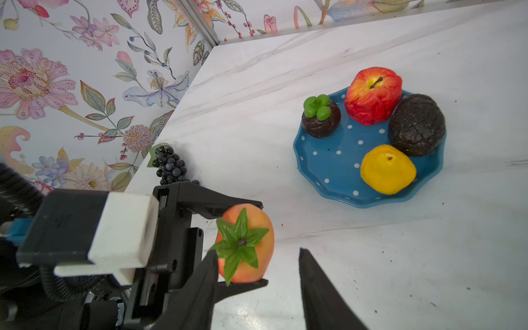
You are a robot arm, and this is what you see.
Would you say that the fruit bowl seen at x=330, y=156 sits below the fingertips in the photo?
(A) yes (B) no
(B)
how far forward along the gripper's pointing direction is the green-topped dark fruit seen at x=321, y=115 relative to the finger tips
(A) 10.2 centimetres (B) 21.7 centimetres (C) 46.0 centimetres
(B)
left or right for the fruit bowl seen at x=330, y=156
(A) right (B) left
(A)
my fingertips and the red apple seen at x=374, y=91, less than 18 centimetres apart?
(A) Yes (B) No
(B)
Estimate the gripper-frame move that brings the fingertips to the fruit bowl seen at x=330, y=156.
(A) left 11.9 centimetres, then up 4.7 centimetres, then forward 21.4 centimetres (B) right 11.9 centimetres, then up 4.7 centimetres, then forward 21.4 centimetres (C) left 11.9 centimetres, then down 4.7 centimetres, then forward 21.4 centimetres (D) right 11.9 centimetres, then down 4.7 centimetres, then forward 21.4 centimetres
(D)
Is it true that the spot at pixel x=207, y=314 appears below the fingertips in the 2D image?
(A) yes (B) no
(A)
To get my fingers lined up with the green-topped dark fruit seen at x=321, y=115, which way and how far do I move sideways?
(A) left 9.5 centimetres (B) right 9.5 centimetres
(B)
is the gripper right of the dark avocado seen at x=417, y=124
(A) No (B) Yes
(A)
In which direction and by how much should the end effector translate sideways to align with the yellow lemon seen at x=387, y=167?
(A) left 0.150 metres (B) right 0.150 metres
(B)
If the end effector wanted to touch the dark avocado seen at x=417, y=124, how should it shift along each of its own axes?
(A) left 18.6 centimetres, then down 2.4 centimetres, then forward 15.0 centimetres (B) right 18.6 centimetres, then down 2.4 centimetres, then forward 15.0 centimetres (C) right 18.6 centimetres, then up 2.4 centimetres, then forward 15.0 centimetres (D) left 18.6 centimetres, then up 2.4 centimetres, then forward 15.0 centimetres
(C)
